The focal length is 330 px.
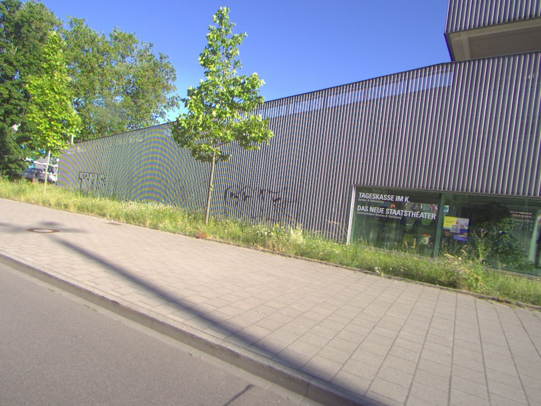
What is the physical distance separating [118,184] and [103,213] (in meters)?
12.9

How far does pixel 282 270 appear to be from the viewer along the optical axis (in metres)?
7.14

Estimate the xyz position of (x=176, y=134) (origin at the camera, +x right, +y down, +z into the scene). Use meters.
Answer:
(-3.44, -2.40, 12.12)

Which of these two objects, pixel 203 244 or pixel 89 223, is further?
pixel 89 223

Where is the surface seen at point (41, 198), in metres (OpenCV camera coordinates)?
(-11.43, -0.23, 16.22)

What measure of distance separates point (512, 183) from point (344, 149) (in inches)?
254

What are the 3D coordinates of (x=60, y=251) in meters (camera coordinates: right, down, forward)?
(-4.29, 0.95, 6.60)

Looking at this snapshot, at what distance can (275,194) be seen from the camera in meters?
17.5

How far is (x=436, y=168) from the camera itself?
44.0ft

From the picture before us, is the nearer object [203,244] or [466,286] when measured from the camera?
[466,286]

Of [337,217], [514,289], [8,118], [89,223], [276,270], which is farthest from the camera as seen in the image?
[8,118]

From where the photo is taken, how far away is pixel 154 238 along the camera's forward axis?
9491 millimetres

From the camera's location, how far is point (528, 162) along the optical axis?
11902mm

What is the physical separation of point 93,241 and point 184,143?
510cm

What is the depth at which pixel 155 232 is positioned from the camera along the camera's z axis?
10751 millimetres

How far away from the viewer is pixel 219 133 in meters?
11.2

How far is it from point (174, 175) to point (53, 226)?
12.5 meters

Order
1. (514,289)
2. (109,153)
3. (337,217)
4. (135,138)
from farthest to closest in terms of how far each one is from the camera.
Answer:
1. (109,153)
2. (135,138)
3. (337,217)
4. (514,289)

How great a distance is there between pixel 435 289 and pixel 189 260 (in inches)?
205

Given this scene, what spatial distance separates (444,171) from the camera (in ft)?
43.5

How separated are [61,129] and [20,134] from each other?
1404cm

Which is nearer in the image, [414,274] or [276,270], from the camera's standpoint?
[276,270]

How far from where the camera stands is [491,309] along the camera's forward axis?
19.9 ft
